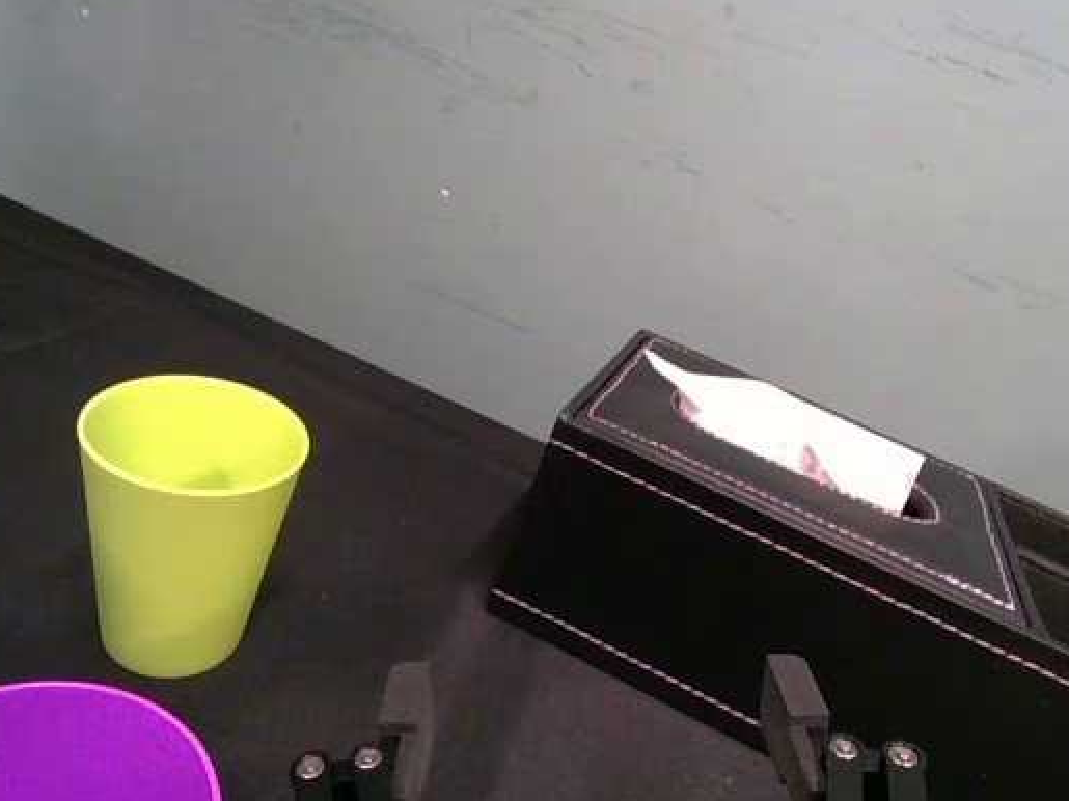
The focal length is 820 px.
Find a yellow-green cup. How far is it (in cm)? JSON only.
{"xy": [194, 459], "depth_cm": 27.5}
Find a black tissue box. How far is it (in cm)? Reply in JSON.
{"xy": [982, 627], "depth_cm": 26.4}
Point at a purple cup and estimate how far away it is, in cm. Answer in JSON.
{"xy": [69, 793], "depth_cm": 16.7}
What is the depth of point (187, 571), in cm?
23.4
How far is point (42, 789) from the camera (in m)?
0.17
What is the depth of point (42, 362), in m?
0.39
